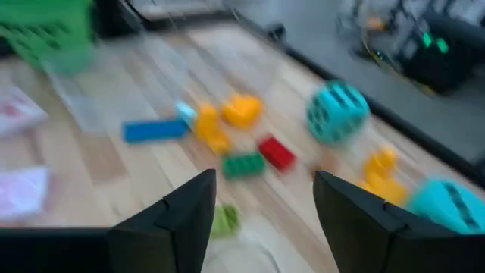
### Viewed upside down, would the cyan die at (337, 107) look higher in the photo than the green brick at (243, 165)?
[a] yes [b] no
[b] no

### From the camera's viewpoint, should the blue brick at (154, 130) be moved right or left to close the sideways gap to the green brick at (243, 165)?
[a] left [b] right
[b] right

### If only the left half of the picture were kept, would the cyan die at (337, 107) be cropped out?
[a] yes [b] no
[a] yes

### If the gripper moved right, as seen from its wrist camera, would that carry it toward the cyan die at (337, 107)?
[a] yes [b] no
[a] yes

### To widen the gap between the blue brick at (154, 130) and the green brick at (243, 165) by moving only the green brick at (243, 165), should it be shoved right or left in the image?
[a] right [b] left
[a] right

